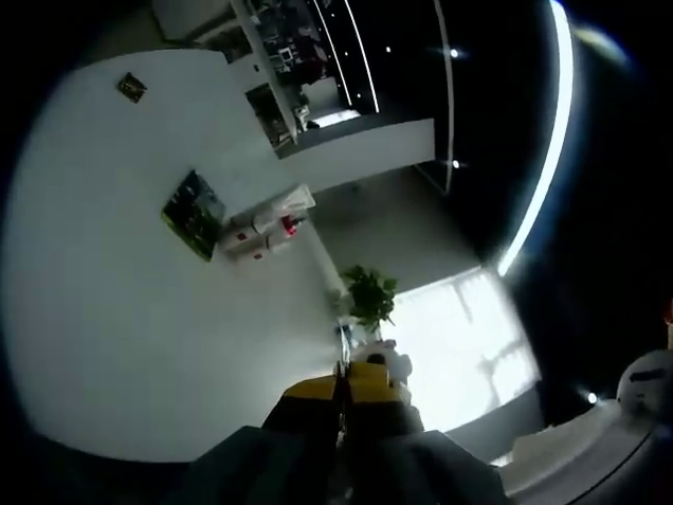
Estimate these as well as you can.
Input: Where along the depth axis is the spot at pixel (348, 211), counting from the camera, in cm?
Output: Around 338.1 cm
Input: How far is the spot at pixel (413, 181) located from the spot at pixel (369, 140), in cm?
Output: Around 132.4 cm
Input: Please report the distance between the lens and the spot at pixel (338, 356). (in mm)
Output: Around 933 mm
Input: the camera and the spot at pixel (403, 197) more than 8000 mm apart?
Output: No
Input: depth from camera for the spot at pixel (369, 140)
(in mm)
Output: Around 2541 mm
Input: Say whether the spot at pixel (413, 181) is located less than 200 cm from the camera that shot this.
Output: No
